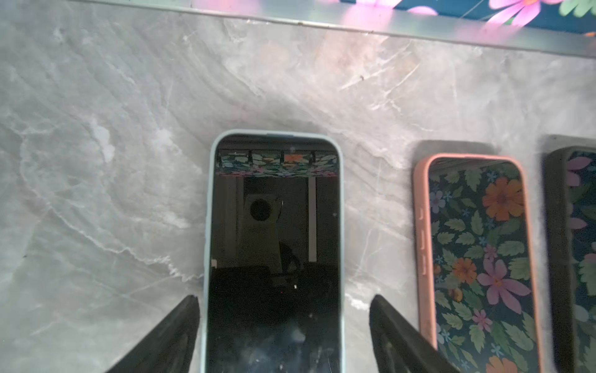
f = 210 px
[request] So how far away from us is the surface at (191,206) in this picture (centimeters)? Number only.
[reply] 12.3
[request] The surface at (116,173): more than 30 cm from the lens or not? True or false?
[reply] False
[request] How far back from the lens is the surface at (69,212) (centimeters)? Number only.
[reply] 11.3
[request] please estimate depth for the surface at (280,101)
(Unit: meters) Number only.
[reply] 0.137
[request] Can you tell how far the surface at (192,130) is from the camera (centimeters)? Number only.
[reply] 12.7
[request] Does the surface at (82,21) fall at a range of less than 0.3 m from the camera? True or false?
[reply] True
